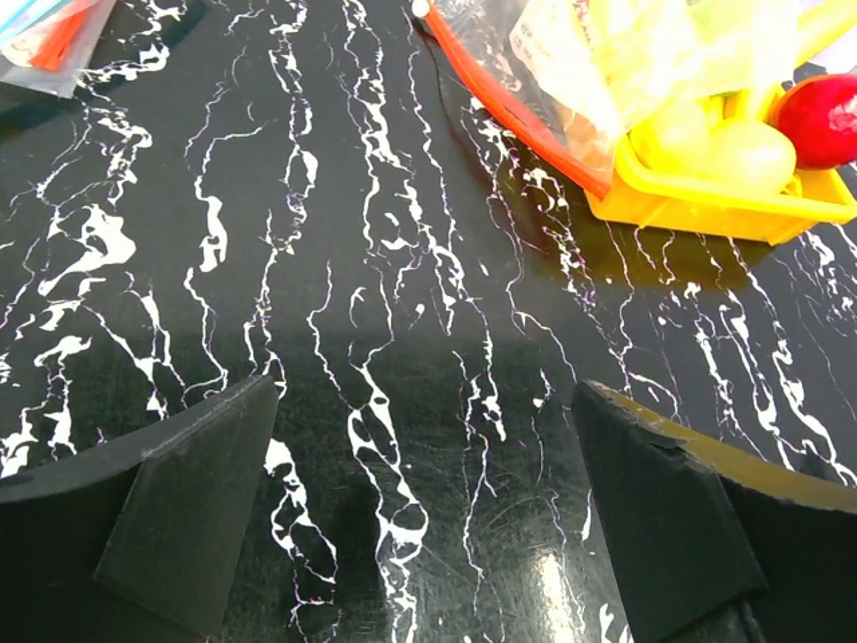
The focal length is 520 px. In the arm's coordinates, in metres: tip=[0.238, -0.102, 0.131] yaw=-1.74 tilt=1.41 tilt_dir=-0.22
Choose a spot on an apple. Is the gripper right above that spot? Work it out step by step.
Apple: pixel (817, 114)
Where the gripper would land: (341, 492)
Error right in the image ~ 0.331 m
Error up in the image ~ 0.297 m
Image right, in the arm's axes = (cos(yaw), sin(yaw)) = (cos(-1.74), sin(-1.74)) = (-0.168, -0.986)
Image up, in the arm's axes = (-sin(yaw), cos(yaw)) = (0.986, -0.168)
Move = error right * image right + error up * image up = 0.331 * (-0.168, -0.986) + 0.297 * (0.986, -0.168) = (0.237, -0.376) m
Target = tip + move = (0.238, -0.102) + (0.237, -0.376) = (0.475, -0.478) m
Distance to move = sqrt(0.237**2 + (-0.376)**2) = 0.444 m
Lined up (within 0.02 m)? 0.444 >= 0.02, so no
